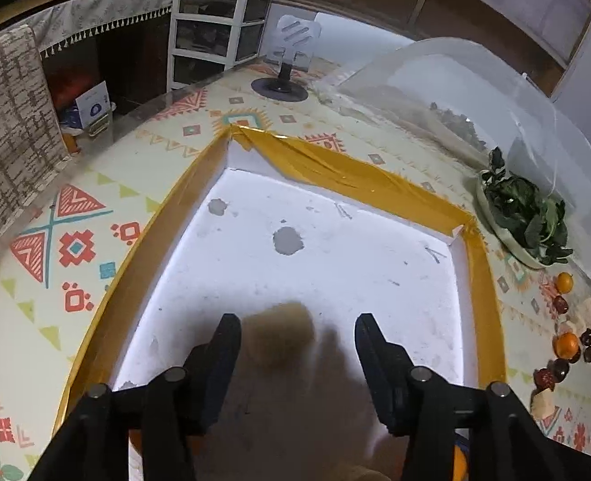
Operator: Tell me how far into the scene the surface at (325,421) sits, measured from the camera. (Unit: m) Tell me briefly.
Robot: 0.130 meters.
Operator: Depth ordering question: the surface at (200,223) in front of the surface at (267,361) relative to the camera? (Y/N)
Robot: N.
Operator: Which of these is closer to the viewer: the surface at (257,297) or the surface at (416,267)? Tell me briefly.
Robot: It looks like the surface at (257,297) is nearer.
